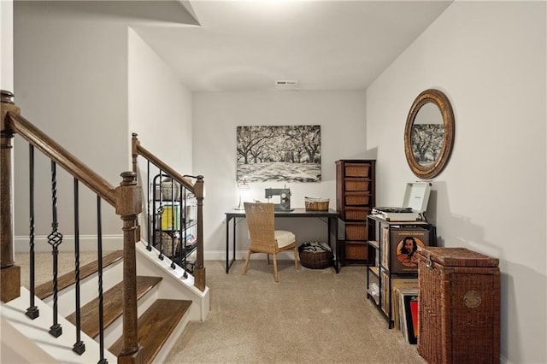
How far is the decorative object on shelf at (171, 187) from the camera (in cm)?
283.4
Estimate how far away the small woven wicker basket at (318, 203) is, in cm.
394.0
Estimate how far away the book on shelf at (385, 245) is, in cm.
240.0
